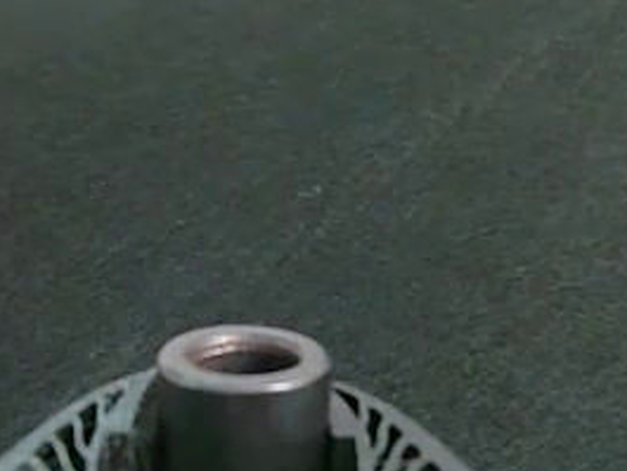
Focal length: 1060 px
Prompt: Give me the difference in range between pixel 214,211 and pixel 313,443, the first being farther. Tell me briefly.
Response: About 8.5 inches.

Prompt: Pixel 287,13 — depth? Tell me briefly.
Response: I'd say 17.3 inches.

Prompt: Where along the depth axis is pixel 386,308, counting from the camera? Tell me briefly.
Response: Its depth is about 11.8 inches.

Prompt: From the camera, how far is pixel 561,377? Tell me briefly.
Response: Looks like 10.9 inches.

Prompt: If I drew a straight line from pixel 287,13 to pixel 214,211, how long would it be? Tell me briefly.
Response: 5.3 inches

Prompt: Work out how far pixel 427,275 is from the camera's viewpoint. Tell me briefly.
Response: It's about 12.2 inches away.

